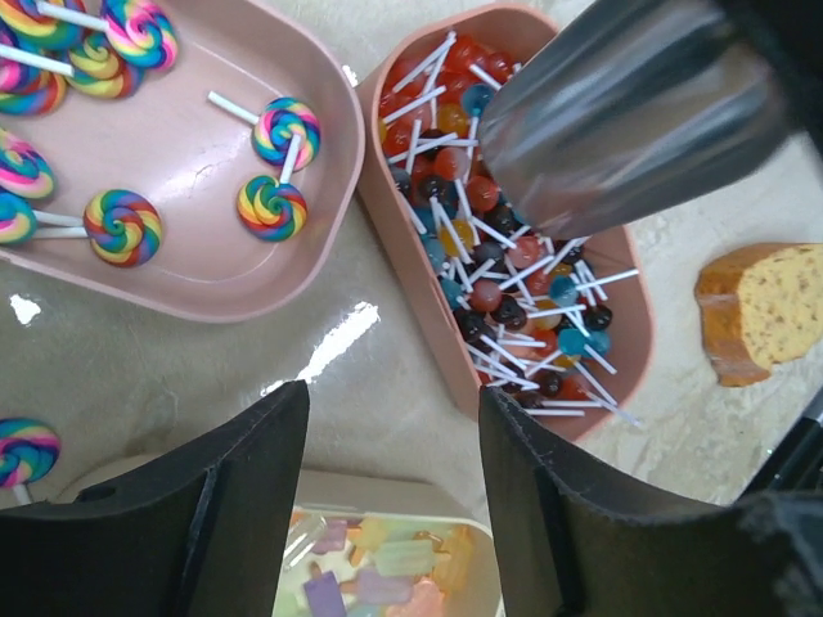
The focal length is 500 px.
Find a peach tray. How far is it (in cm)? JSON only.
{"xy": [512, 28], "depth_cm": 20.7}
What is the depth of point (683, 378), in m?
0.330
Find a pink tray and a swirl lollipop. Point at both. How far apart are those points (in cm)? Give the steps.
Pink tray: at (163, 144), depth ≈ 18.1 cm
Swirl lollipop: at (121, 221), depth ≈ 17.3 cm
Difference across the image ≈ 3.1 cm
Depth difference = 18.1 - 17.3 = 0.8 cm
Straight-line distance = sqrt(difference across the image^2 + depth difference^2) = sqrt(3.1^2 + 0.8^2) = 3.2 cm
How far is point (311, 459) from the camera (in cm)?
22.7
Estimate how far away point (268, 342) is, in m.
0.211
